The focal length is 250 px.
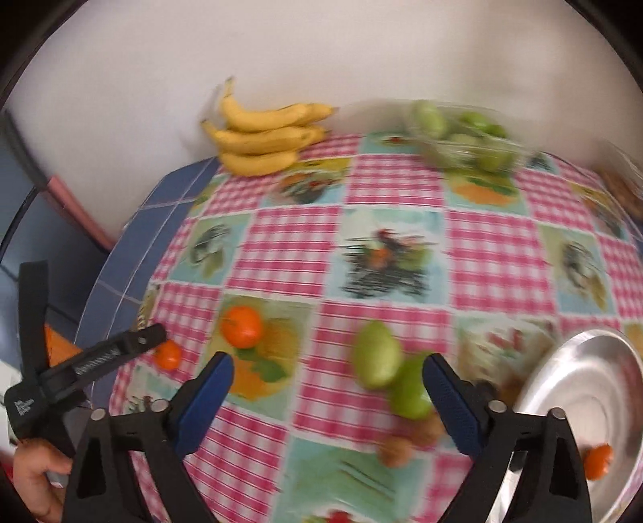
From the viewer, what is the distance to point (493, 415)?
0.061m

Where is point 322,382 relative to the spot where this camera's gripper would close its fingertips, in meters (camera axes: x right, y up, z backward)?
(-0.004, -0.049, -0.072)

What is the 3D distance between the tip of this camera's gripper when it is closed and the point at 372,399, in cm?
8.8

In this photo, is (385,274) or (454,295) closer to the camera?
(454,295)

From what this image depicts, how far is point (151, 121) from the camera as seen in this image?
0.412 metres

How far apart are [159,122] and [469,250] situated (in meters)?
0.707

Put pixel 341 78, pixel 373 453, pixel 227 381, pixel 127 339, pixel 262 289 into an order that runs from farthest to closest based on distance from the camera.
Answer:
pixel 341 78, pixel 262 289, pixel 373 453, pixel 127 339, pixel 227 381

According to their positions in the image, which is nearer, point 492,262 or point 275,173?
point 492,262

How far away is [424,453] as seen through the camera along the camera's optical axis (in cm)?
15.0

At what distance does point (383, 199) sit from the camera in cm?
28.5

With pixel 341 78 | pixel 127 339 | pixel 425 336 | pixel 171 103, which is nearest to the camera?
pixel 127 339

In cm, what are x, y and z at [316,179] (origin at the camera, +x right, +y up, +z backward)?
(-1.3, 15.1, -33.8)

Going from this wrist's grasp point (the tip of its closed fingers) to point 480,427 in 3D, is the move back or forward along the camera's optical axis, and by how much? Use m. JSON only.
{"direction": "back", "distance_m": 0.070}

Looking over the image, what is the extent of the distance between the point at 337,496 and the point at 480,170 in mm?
418

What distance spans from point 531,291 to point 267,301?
0.911ft

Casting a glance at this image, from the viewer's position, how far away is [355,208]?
0.949 ft

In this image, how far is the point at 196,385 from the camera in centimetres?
8.1

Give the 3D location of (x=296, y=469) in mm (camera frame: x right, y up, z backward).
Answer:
(-25, -157, -165)

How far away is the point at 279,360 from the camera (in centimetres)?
22.1

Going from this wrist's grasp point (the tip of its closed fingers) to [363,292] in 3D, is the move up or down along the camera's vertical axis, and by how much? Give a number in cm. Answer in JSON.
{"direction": "up", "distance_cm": 2.8}

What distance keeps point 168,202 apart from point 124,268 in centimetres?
17.7

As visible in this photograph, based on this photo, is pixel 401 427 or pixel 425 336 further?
pixel 425 336

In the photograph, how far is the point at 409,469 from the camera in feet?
0.480

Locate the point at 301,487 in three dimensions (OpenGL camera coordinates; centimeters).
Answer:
(-2.1, -17.1, -15.5)

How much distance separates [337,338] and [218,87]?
0.509 m

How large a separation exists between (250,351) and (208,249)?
0.577ft

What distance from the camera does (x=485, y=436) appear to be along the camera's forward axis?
2.20 inches
